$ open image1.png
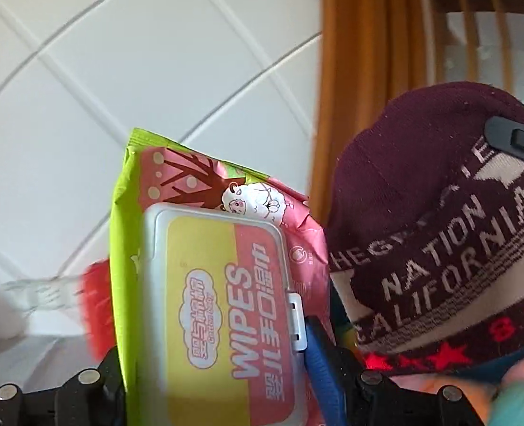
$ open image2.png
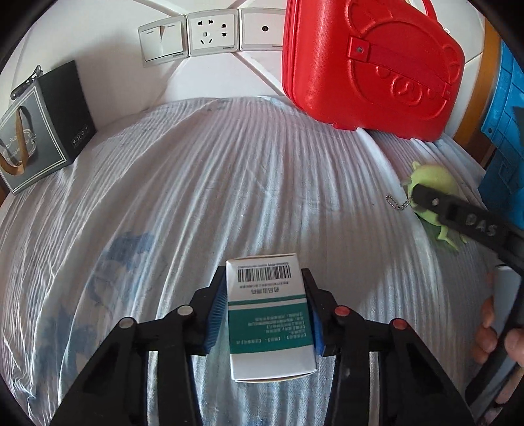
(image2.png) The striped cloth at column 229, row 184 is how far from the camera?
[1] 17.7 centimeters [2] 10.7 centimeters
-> 1
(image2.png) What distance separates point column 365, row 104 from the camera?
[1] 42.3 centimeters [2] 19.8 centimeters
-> 2
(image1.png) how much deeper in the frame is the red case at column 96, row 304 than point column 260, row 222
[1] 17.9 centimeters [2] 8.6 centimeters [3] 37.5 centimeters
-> 3
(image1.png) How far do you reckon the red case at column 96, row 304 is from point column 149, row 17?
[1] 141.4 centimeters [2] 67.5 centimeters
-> 2
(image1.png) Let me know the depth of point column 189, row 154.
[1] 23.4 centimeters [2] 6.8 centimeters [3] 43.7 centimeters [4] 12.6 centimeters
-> 4
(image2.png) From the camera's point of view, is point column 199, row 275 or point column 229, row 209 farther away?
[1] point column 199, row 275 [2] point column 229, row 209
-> 2
